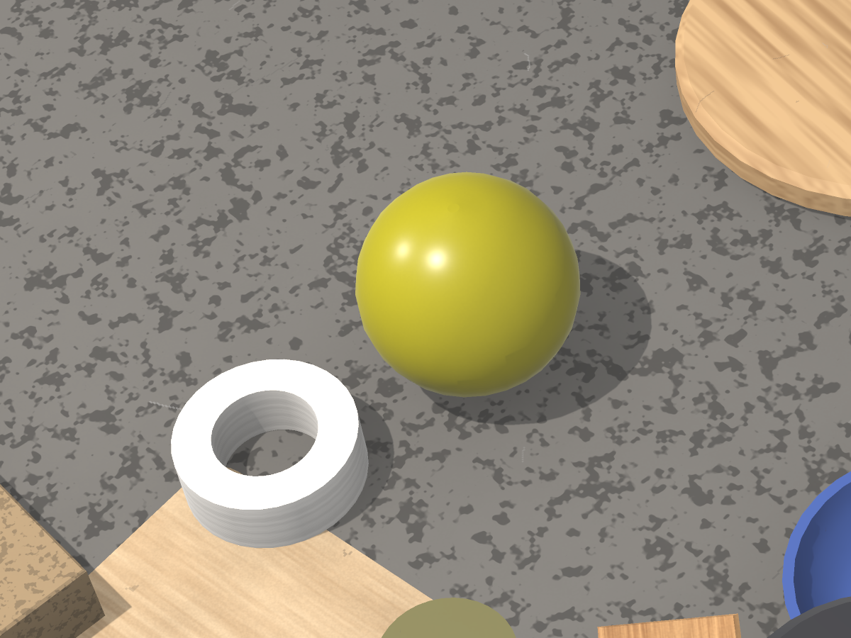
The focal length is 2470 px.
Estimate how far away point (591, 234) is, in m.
0.786
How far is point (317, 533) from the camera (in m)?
0.722
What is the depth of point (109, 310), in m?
0.793
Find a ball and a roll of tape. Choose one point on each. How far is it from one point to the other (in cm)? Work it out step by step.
Ball: at (467, 284), depth ≈ 70.0 cm
Roll of tape: at (286, 493), depth ≈ 71.0 cm
Difference in the image plane ≈ 7.9 cm
Depth difference = 71.0 - 70.0 = 1.0 cm
Total distance = √(difference in the image plane² + depth difference²) = √(7.9² + 1.0²) = 8.0 cm
